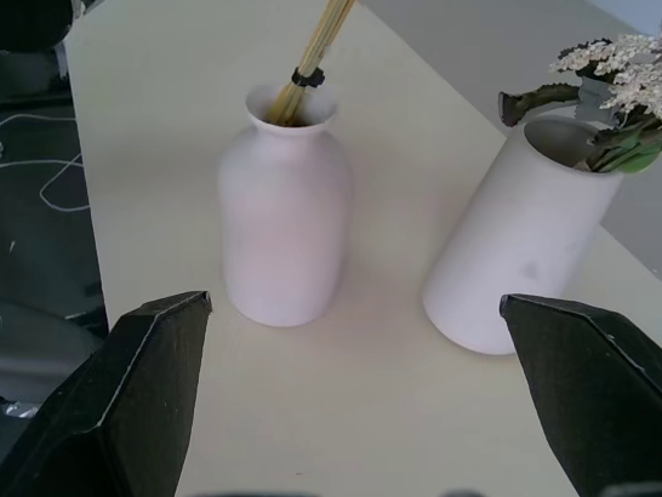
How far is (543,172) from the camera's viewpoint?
23.4 cm

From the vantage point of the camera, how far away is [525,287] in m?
0.273

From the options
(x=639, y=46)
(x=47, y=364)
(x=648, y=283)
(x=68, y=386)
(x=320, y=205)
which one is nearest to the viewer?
(x=68, y=386)

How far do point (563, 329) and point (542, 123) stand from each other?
0.209 m

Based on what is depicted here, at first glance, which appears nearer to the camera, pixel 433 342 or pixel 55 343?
pixel 433 342

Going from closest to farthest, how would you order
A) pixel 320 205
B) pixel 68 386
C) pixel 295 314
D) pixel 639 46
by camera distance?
pixel 68 386 < pixel 639 46 < pixel 320 205 < pixel 295 314

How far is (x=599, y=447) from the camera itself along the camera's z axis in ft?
0.240

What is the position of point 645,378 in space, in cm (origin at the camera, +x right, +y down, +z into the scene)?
(4.3, 1.8, 6.5)

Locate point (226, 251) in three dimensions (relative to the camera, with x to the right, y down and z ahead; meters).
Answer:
(-0.063, 0.002, 0.288)

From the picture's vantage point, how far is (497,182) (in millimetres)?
261

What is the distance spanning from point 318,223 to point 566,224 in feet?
0.416

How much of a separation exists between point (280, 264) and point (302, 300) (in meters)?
0.035

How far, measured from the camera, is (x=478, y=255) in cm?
27.9

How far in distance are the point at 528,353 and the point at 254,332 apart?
0.748 ft

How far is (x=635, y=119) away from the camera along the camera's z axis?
0.186m

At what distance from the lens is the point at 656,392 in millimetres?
63

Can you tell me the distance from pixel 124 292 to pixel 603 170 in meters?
0.284

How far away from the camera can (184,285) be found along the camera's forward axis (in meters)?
0.320

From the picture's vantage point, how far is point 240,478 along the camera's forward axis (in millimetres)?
241

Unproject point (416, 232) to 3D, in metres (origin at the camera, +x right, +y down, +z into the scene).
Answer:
(0.068, -0.013, 0.385)

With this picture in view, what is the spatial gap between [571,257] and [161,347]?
9.80 inches

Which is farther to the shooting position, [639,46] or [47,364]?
[47,364]

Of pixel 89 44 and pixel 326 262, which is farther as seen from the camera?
pixel 89 44
